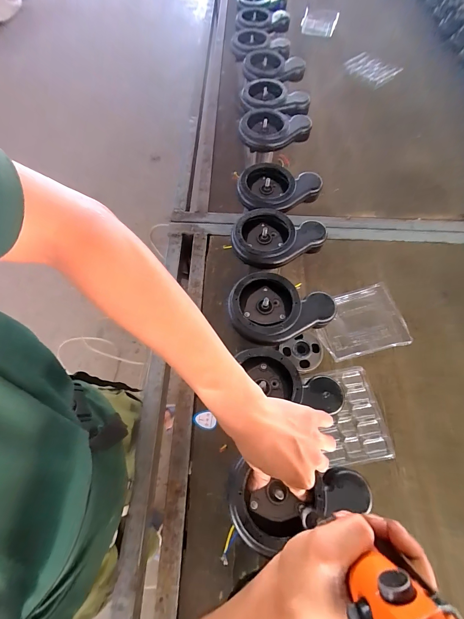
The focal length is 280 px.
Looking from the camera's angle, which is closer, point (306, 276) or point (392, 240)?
point (306, 276)

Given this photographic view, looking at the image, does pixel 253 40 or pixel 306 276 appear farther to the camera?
pixel 253 40

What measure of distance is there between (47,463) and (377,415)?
0.53 metres

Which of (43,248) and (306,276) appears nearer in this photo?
(43,248)

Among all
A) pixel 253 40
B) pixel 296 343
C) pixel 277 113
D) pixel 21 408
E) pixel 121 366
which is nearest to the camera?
pixel 21 408

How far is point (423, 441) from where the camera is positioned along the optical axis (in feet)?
1.76

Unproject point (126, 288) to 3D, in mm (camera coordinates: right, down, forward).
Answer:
(-93, -18, 252)

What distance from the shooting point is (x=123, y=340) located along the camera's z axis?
145.6cm

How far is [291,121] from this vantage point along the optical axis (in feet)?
2.20

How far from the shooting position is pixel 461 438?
0.54 metres

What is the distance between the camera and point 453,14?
1370 millimetres

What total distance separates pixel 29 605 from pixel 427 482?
594 millimetres

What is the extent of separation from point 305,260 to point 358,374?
278 millimetres

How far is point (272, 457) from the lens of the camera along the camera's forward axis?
288 mm

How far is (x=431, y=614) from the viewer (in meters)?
0.15

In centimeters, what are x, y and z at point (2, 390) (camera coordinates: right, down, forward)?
(-19.0, 6.7, 23.6)

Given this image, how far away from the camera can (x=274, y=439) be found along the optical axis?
286mm

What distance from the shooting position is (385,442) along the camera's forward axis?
1.706 ft

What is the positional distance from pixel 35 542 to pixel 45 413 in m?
0.11

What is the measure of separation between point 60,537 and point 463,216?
1.10m

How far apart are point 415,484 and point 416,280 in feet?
1.53

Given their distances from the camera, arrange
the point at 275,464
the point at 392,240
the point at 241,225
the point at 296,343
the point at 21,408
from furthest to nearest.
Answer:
the point at 392,240
the point at 296,343
the point at 241,225
the point at 275,464
the point at 21,408

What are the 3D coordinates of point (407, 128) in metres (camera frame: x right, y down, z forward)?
(0.713, -0.735, 1.154)
